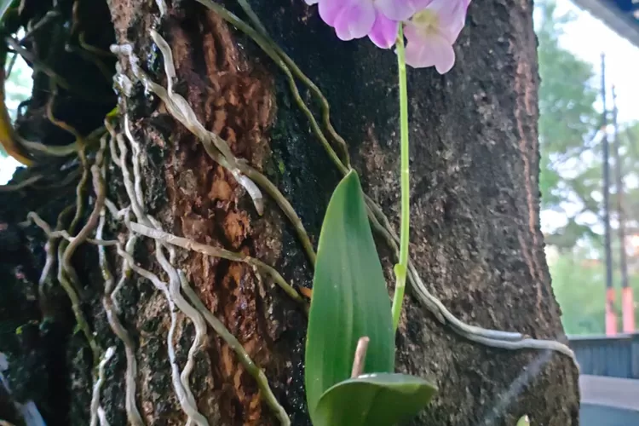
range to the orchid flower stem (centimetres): 43.8
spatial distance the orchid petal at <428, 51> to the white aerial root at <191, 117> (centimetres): 15.8
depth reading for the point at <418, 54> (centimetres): 46.5
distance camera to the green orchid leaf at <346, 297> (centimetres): 39.7
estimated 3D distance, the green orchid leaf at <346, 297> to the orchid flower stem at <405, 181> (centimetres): 8.5
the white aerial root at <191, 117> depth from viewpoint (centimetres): 47.1
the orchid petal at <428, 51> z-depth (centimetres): 46.3
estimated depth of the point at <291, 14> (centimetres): 52.1
